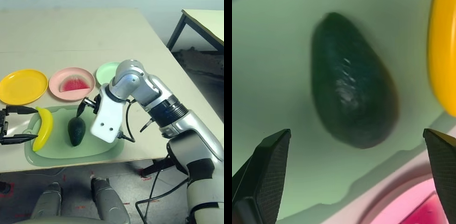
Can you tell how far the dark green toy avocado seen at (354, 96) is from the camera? About 15.3 cm.
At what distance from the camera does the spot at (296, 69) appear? About 18.2 cm.
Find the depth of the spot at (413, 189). About 26.3 cm.
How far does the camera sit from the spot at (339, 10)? About 18.2 cm.
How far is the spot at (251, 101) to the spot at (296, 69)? About 4.1 cm.
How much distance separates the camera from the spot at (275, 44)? About 17.0 cm.
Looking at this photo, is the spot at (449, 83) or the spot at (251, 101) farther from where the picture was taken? The spot at (449, 83).
